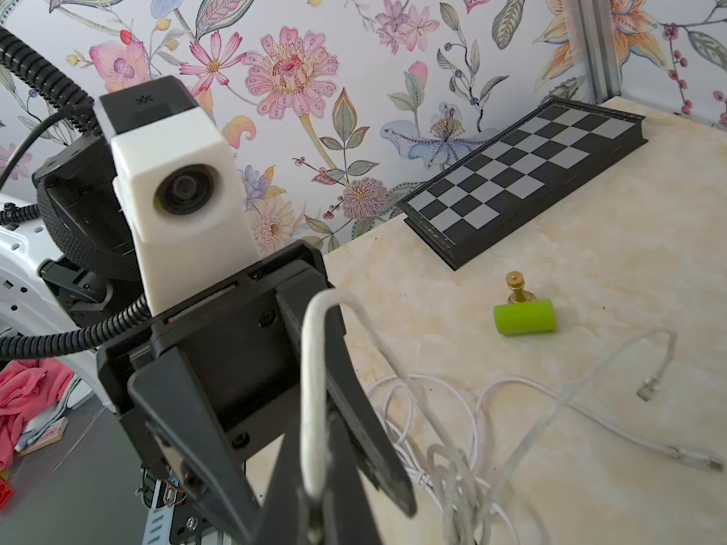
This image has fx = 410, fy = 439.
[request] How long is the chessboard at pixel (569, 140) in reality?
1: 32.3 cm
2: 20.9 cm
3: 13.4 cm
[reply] 1
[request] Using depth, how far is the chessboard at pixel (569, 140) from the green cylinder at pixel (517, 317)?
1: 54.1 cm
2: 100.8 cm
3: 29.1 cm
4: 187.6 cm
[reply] 3
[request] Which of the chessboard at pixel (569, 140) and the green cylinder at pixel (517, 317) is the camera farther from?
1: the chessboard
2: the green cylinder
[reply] 1
